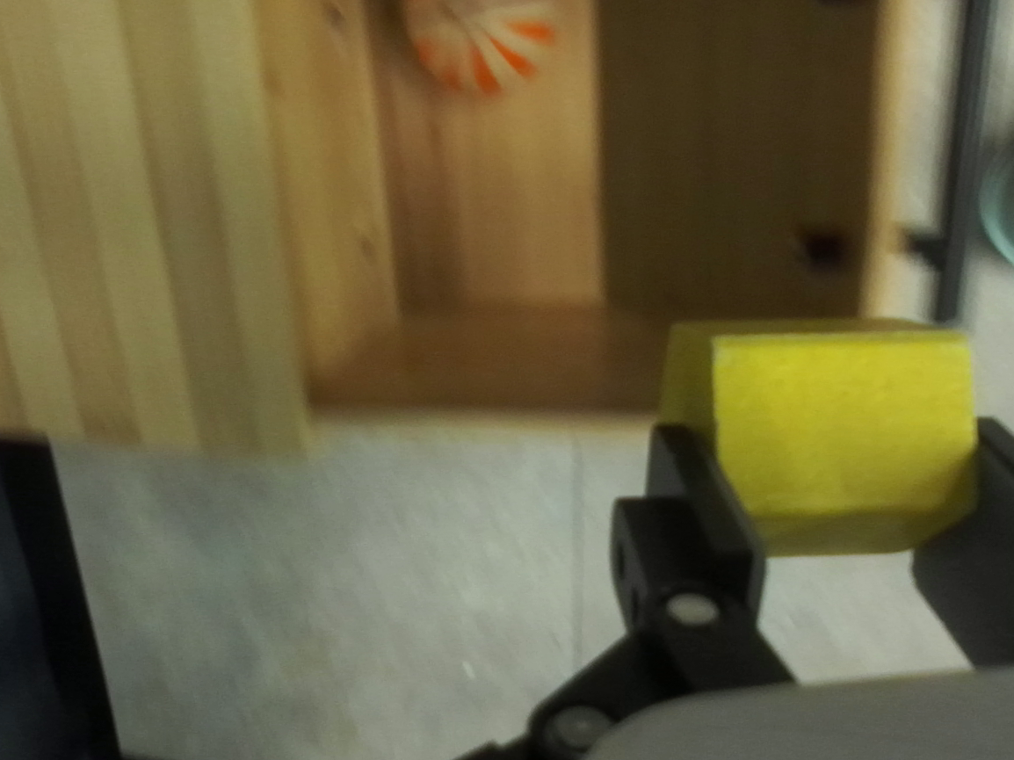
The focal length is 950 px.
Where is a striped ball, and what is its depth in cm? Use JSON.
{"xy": [484, 33], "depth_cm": 32.9}
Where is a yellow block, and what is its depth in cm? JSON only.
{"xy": [823, 400], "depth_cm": 14.0}
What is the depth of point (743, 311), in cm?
38.3
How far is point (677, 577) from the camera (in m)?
0.124
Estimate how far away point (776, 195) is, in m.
0.364
